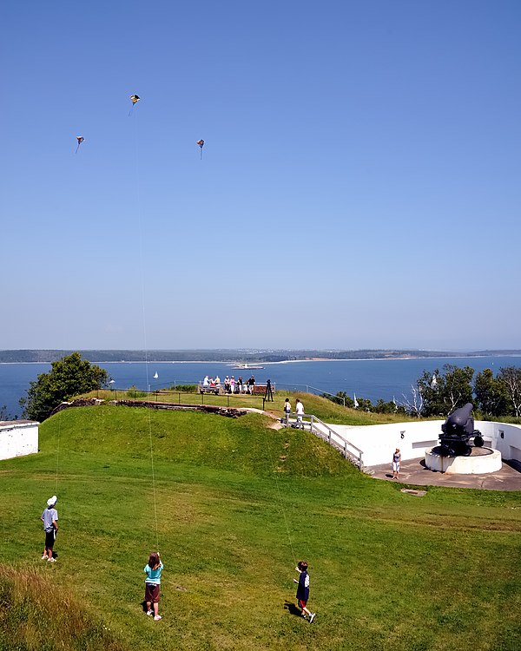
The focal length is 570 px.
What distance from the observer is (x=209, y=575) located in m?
12.9

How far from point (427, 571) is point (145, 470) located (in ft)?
40.8

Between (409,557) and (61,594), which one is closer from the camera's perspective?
(61,594)

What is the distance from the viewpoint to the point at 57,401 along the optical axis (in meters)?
57.5

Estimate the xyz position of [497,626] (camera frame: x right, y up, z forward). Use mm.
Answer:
(4797, -6100, 11484)

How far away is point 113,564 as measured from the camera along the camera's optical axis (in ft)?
41.1

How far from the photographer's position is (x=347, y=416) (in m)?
35.9

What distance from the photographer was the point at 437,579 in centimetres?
1384

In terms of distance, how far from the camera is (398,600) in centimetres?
1258

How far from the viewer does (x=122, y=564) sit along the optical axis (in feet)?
41.5

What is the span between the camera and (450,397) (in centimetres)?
7369

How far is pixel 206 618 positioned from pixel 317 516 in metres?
8.41

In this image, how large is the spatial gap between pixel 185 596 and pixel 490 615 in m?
6.41

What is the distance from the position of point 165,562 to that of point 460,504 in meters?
12.5

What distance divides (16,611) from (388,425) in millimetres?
24364

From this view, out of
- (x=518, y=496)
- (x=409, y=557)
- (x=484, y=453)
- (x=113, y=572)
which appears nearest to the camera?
(x=113, y=572)

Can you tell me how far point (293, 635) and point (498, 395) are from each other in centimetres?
6468

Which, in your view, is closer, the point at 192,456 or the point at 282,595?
the point at 282,595

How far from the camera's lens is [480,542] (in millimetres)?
16453

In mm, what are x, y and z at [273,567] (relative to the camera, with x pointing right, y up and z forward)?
(331, -5944, 13922)

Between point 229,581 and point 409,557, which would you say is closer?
point 229,581

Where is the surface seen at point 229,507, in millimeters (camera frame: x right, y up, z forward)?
(-1013, -5977, 18609)

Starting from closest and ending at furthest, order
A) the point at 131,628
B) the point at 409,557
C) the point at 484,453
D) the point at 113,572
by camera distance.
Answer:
the point at 131,628 → the point at 113,572 → the point at 409,557 → the point at 484,453
